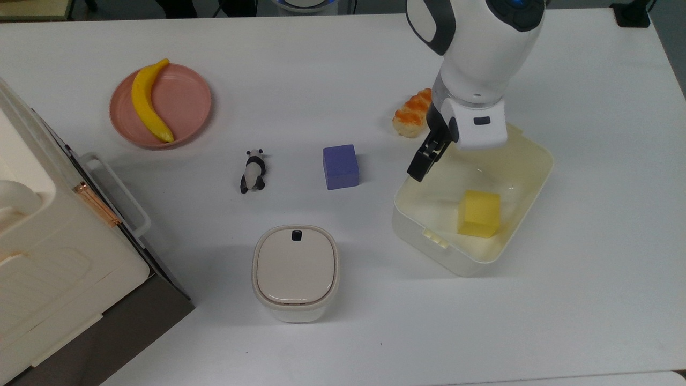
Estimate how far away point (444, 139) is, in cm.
68.9
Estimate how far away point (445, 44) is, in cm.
56.9
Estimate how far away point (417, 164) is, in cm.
71.6
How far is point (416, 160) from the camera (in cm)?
71.1
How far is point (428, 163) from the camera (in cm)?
69.9
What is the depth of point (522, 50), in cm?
51.8
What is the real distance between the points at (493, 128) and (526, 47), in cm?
11.5
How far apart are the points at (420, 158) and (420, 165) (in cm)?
1.5
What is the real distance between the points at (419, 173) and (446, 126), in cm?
9.7
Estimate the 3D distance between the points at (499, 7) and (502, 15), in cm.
0.9
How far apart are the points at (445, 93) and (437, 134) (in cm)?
9.0
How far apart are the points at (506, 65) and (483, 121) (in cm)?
8.9
